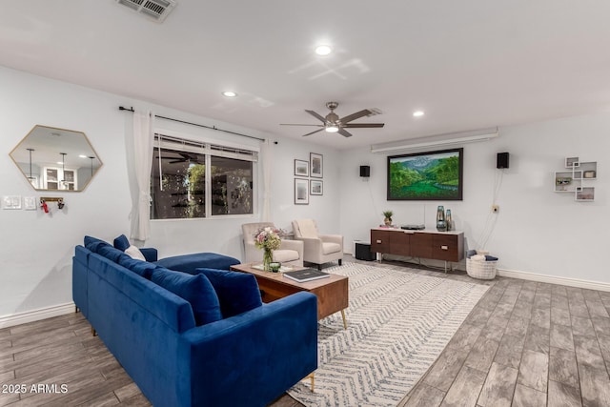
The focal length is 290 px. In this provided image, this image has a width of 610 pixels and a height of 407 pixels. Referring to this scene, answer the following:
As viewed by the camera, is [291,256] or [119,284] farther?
[291,256]

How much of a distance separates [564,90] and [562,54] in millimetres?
1082

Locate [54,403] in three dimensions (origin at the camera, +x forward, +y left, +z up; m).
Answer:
(1.84, 1.57, -1.25)

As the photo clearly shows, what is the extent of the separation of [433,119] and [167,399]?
4.81 metres

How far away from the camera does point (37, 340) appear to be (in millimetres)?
2664

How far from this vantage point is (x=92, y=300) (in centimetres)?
252

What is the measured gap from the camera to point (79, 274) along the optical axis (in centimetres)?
291

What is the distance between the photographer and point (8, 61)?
111 inches

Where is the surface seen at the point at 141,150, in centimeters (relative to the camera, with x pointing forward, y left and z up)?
(380, 212, 69)

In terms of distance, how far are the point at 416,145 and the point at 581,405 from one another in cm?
479

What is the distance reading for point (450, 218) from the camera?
549 cm

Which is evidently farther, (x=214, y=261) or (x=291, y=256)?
(x=291, y=256)

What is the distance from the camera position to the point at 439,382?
2049 millimetres

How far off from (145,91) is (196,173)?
1.38 m

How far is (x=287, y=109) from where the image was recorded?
4133 millimetres

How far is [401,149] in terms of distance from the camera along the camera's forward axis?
6.18 metres

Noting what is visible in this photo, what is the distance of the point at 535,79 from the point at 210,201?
14.7 ft

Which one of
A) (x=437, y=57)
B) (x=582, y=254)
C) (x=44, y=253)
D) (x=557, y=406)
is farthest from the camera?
(x=582, y=254)

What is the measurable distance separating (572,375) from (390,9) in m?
2.94

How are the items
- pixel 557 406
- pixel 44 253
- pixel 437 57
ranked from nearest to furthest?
1. pixel 557 406
2. pixel 437 57
3. pixel 44 253

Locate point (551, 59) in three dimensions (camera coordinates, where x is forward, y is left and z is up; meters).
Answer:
(2.71, -2.28, 1.33)

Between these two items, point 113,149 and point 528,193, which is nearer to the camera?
point 113,149

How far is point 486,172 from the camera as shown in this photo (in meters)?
5.24
